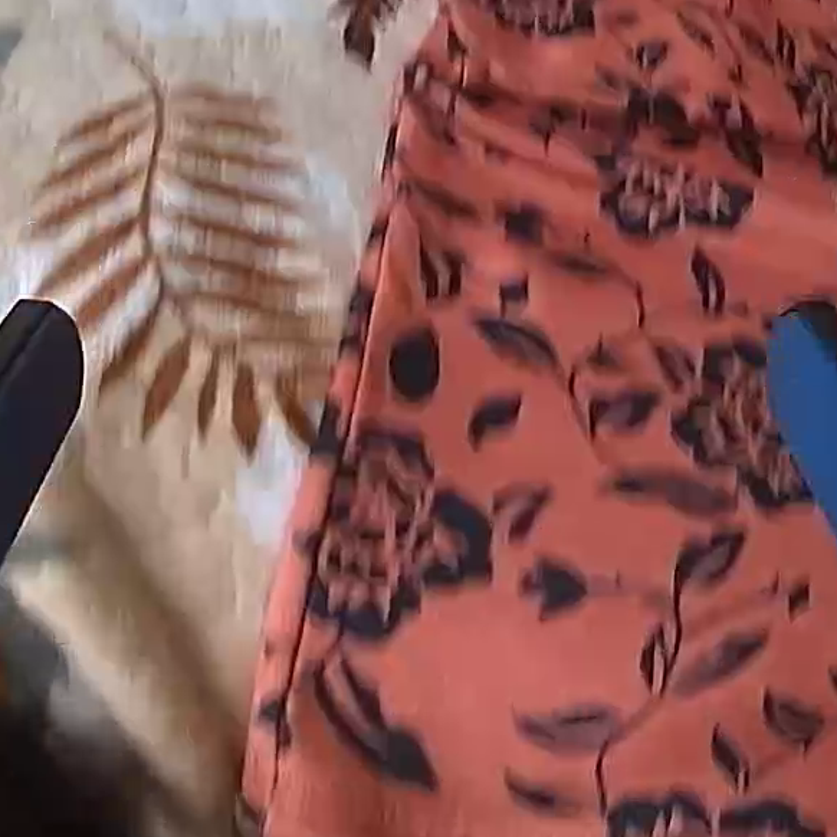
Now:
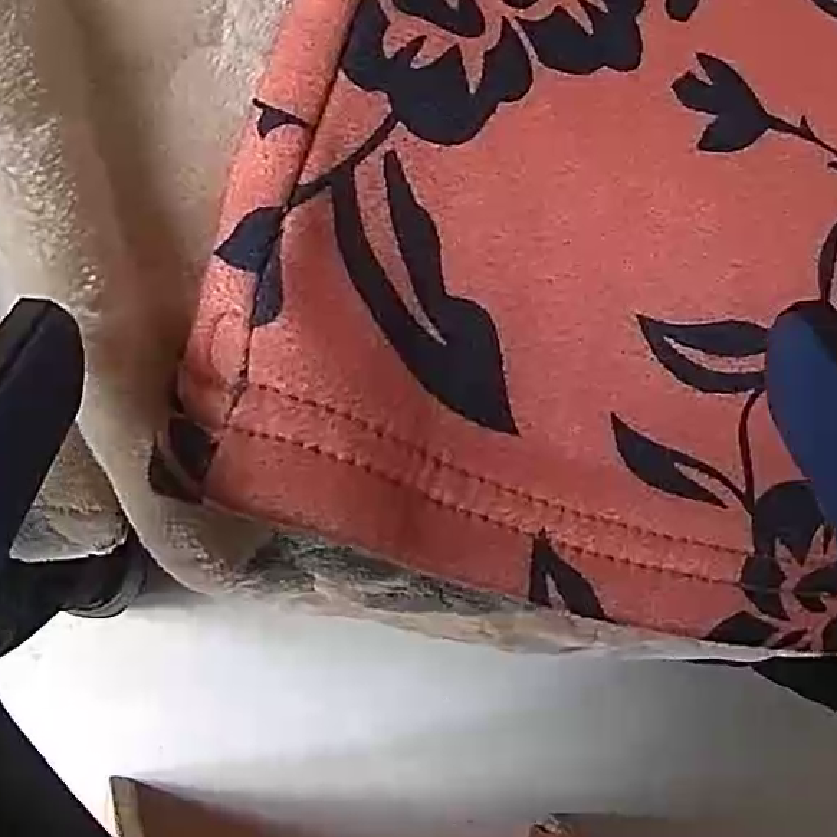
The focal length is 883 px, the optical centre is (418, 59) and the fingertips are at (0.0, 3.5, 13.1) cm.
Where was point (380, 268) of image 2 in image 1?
[346, 713]
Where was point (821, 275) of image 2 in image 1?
[643, 674]
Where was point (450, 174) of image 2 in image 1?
[380, 659]
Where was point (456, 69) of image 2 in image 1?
[374, 601]
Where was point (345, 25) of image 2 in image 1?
[306, 588]
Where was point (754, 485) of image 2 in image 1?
[607, 803]
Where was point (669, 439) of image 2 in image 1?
[543, 785]
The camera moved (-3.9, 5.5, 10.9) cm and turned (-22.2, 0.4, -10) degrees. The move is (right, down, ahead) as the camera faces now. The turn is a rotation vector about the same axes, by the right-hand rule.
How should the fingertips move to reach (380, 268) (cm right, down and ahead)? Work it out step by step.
Match in image 1: (346, 713)
Lens distortion: too large to triangulate
Depth by eye: about 13.2 cm
Right of the camera = (x - centre x) * depth / focal length = (380 - 418) * 13.2 / 883 = -0.6 cm
Down from the camera = (y - centre y) * depth / focal length = (268 - 59) * 13.2 / 883 = 3.1 cm
From the fingertips = (right, down, depth) - fingertips = (-0.6, 3.1, 13.2) - (0.0, 3.5, 13.1) = (-0.6, -0.4, 0.1) cm
Is that point where the fingertips would close? yes
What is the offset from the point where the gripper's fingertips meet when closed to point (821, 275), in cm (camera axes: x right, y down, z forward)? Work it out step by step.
Match in image 1: (643, 674)
Lens distortion: large, but it has little effect on this depth
Without the rotation = (643, 674) rotated by (22.2, -0.4, 10) degrees = (535, 281)
Shift in x = 535 - 821 = -286 px
Pixels from centre = 535 - 418 = 117 px
Depth = (focal length * move right - pixels from centre * move ahead) / shift = (883 * (-3.9) - 117 * 10.9) / (-286) = (-3443.7 - 1275.3) / (-286) = -4719 / (-286) = 16.5 cm
Right of the camera: about 8.3 cm
Down from the camera: about 4.5 cm
From the fingertips = (right, down, depth) - fingertips = (8.3, 4.5, 16.5) - (0.0, 3.5, 13.1) = (8.3, 1.0, 3.4) cm
Is that point where the fingertips would close? no
